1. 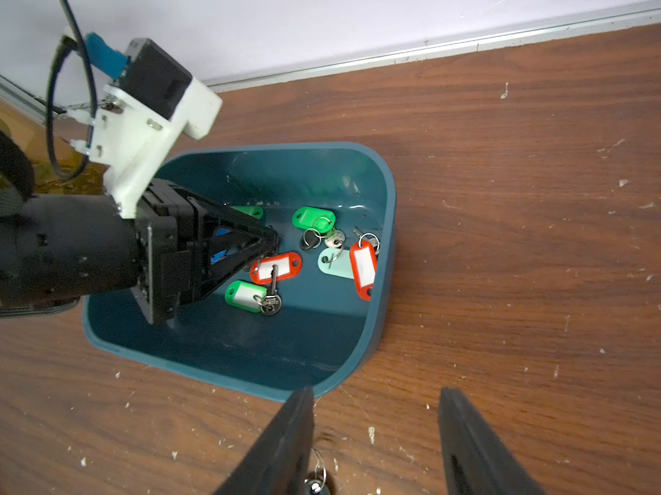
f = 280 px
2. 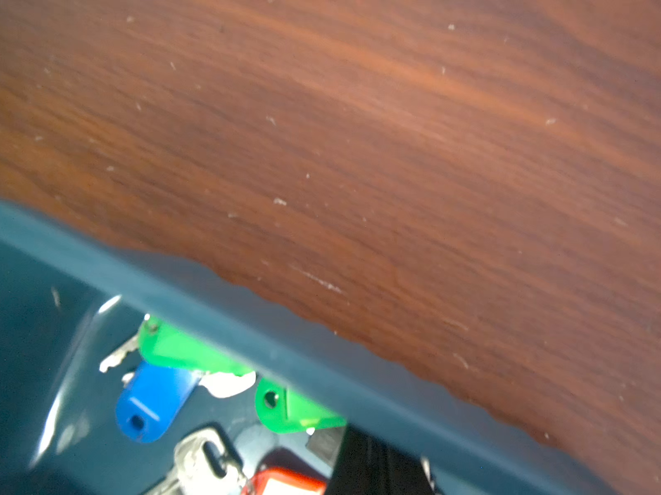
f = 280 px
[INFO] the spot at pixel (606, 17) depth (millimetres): 110
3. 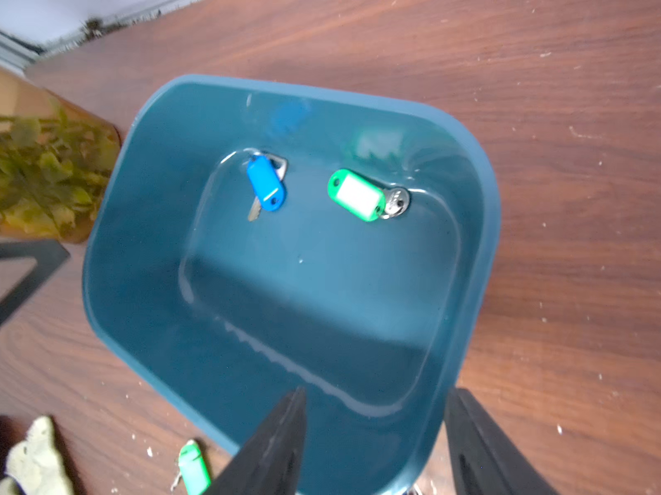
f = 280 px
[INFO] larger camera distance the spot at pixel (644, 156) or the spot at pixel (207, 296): spot at pixel (207, 296)
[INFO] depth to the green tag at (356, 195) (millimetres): 184
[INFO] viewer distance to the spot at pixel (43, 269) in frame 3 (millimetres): 214
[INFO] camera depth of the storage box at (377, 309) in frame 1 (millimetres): 161
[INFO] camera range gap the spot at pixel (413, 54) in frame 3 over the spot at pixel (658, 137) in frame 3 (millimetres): 73
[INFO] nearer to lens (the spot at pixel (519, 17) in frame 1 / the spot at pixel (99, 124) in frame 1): spot at pixel (99, 124) in frame 1
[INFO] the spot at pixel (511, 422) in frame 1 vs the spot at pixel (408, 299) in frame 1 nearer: spot at pixel (511, 422) in frame 1
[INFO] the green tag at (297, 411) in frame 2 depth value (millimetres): 110
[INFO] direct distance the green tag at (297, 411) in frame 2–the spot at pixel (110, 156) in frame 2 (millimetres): 131
